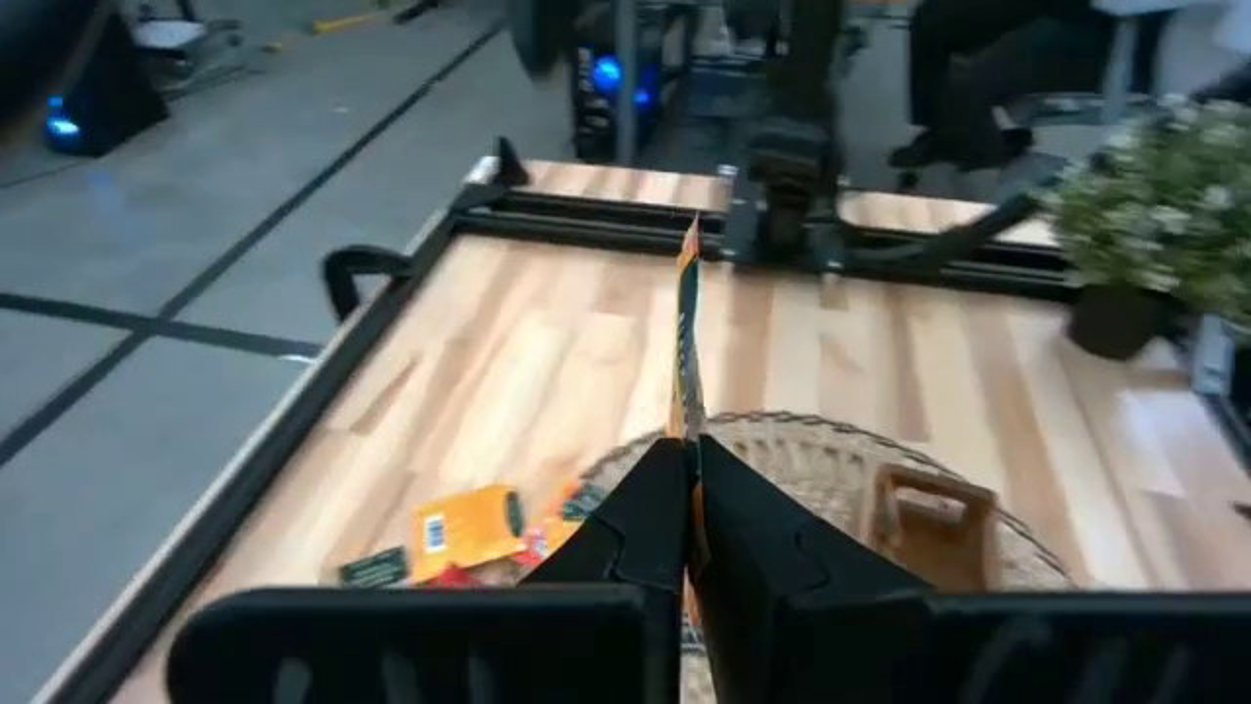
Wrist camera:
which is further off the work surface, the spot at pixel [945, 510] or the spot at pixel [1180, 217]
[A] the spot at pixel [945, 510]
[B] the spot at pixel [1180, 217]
[B]
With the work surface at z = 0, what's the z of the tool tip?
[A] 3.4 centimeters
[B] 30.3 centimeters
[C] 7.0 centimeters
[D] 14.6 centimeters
[B]
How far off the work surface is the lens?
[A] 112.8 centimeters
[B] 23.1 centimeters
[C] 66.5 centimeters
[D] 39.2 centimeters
[D]
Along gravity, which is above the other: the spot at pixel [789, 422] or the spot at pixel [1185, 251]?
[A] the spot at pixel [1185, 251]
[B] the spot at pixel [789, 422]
[A]
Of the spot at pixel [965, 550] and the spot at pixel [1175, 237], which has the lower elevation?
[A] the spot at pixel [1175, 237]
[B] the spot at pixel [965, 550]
[B]
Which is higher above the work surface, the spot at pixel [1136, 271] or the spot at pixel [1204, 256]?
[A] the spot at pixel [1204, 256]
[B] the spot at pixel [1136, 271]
[A]
